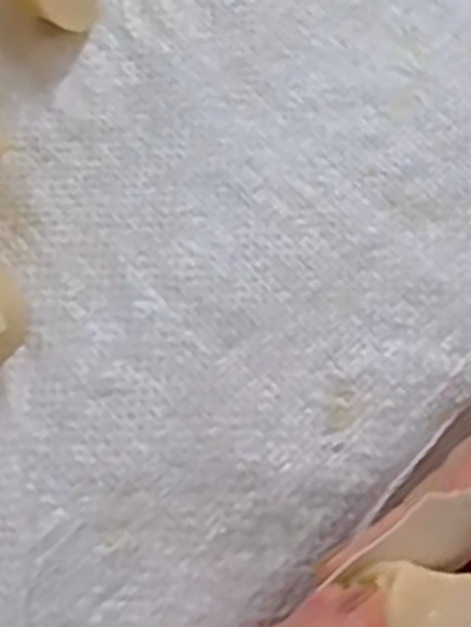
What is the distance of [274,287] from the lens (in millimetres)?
284

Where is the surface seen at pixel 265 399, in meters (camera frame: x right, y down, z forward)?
(0.009, 0.025, 0.273)

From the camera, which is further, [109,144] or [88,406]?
[109,144]

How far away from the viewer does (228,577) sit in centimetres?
25.8

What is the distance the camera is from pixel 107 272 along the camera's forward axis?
0.287 metres

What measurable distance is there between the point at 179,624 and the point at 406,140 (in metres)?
0.165

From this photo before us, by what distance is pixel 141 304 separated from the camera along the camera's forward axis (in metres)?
0.283

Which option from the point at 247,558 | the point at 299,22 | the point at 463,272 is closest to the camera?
the point at 247,558

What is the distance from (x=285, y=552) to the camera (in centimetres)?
26.0

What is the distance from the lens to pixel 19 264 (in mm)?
288

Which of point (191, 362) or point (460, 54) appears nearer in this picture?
point (191, 362)

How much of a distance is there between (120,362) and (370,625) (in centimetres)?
12.6

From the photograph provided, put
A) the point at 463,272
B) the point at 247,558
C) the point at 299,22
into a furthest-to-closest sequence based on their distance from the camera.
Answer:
the point at 299,22 > the point at 463,272 > the point at 247,558

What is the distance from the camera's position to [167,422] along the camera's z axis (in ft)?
0.887

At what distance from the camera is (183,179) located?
0.297 meters

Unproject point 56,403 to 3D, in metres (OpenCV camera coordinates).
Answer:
(-0.053, 0.026, 0.273)

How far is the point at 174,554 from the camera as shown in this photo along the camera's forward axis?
0.854ft

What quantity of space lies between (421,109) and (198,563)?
0.162 metres

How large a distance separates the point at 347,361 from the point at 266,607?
0.074 m

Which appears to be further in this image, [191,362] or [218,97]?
[218,97]

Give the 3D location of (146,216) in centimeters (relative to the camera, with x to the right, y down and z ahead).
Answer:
(-2.8, -3.1, 29.3)

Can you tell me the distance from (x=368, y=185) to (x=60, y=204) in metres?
0.099

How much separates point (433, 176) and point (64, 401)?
13.6 cm
